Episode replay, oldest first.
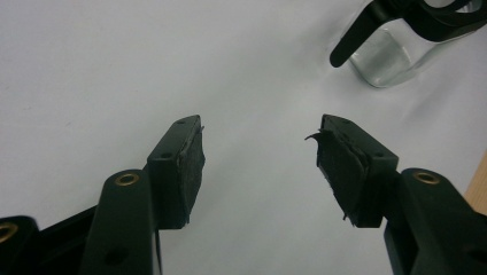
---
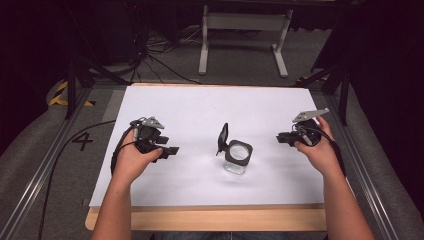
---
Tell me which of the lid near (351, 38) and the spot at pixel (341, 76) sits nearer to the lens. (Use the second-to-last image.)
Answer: lid near (351, 38)
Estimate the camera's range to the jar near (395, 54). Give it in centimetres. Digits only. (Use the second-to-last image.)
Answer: 26
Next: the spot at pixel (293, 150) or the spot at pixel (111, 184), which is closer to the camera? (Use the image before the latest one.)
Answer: spot at pixel (111, 184)
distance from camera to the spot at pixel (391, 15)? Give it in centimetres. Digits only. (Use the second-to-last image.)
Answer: 17
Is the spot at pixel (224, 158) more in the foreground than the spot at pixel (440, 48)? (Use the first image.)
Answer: Yes
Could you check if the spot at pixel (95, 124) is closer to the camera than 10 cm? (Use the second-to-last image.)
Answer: No
